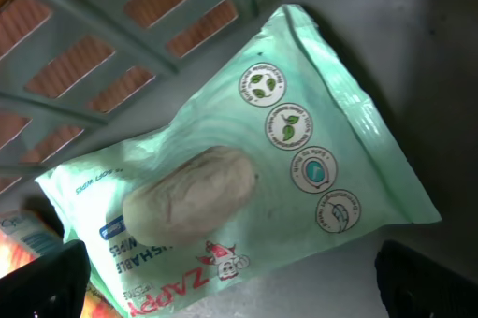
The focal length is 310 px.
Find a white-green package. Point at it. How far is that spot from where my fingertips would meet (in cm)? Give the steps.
Where the fingertips would meet: pixel (226, 258), depth ≈ 9.5 cm
White-green package: pixel (284, 108), depth ≈ 9.3 cm
Forward = object depth - fingertip depth = 9.3 - 9.5 = -0.2 cm
Right of the fingertips ≈ 1.8 cm
Down from the fingertips ≈ -4.7 cm
Distance = √(forward² + right² + down²) = √((-0.2)² + 1.8² + (-4.7)²) = 5.0 cm
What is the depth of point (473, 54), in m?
0.10
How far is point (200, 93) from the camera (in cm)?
10.6
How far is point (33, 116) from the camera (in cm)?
9.5
